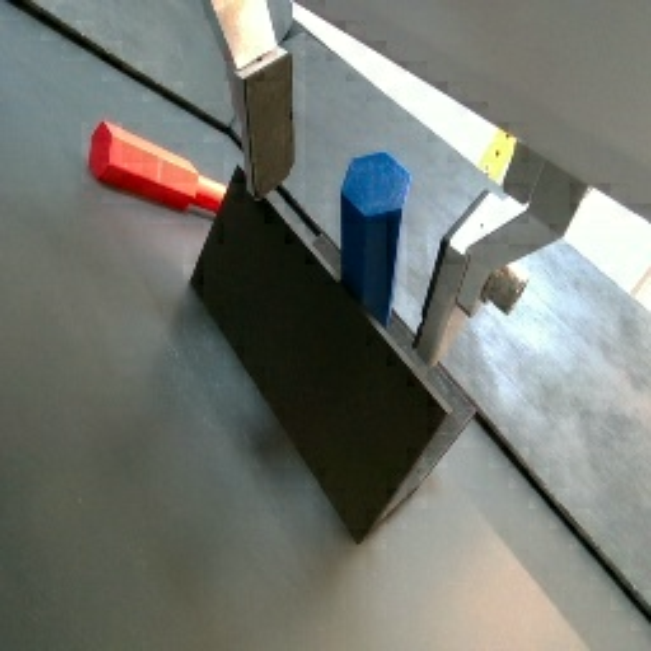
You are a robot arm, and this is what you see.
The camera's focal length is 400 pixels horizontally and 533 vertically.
In camera coordinates, the spot at pixel (581, 464) has a depth of thirty-two centimetres.
Looking through the camera, the spot at pixel (169, 75) is about forty-two centimetres away.
Measured from the camera, the spot at pixel (235, 118) sits behind the spot at pixel (75, 90) by twenty-four centimetres.
Of the spot at pixel (390, 502) and the spot at pixel (476, 331), the shallower in depth is the spot at pixel (390, 502).
The image puts the spot at pixel (95, 179) at a depth of twenty centimetres.
